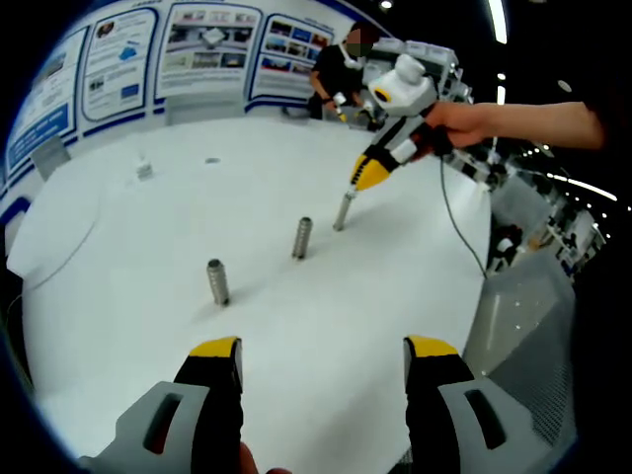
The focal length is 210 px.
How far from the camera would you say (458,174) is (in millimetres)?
1195

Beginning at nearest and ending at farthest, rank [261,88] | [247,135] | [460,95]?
[247,135] → [261,88] → [460,95]

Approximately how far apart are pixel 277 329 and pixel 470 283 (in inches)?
13.14

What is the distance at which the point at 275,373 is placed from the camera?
152mm

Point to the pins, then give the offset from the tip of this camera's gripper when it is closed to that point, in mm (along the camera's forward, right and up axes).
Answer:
(303, 238), offset (125, -22, 63)

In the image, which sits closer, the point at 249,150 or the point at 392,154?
the point at 392,154

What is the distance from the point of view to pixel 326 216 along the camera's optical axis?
34.9cm

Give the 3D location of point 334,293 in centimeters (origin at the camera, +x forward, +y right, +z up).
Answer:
(23.4, 1.7, -5.9)

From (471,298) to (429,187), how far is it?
50.1cm

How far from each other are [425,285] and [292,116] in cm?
99.2

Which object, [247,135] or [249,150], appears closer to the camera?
[249,150]

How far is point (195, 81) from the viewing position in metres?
1.250

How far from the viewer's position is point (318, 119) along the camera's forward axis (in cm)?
132.4

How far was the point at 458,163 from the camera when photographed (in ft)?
14.706

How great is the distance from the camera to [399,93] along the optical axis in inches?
7.66

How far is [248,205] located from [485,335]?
43.2 cm

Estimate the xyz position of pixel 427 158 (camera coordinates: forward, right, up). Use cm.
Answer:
(120.6, 72.5, 56.5)

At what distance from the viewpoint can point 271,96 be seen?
191.9cm
